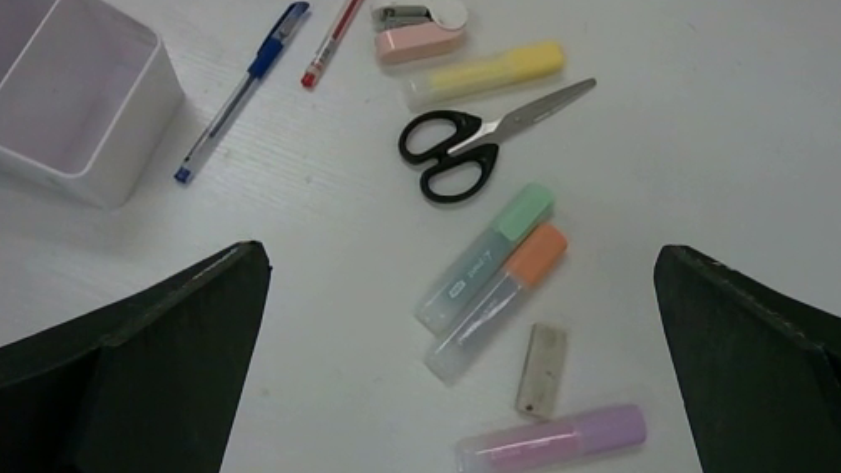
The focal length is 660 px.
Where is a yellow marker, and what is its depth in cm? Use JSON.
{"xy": [532, 61], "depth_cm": 46.2}
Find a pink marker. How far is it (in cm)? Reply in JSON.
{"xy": [514, 452], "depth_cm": 38.8}
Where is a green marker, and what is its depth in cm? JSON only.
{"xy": [460, 281], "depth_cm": 41.0}
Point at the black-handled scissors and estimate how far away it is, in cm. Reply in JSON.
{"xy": [475, 139], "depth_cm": 44.7}
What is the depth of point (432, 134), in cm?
44.6
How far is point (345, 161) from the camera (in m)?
0.430
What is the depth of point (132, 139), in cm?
36.9
